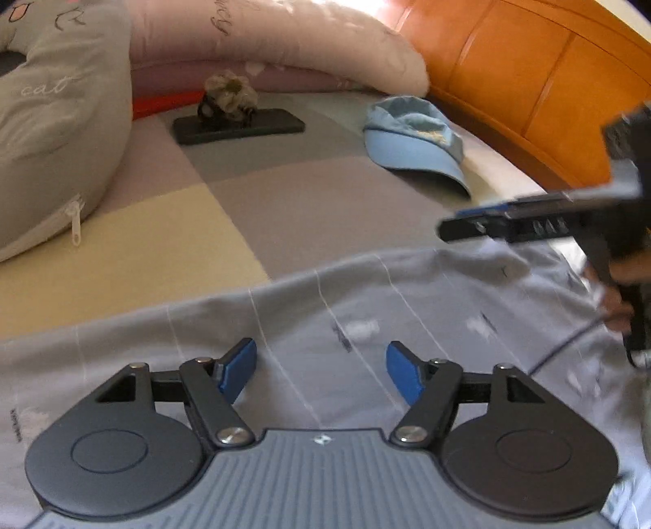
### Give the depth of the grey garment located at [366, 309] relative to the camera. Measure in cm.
19.3 cm

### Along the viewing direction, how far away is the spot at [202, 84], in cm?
38.1 cm

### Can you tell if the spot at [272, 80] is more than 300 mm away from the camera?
yes

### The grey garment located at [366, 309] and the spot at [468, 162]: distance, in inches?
16.9 in

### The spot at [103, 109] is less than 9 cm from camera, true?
no

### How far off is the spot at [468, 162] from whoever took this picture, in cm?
47.4 cm

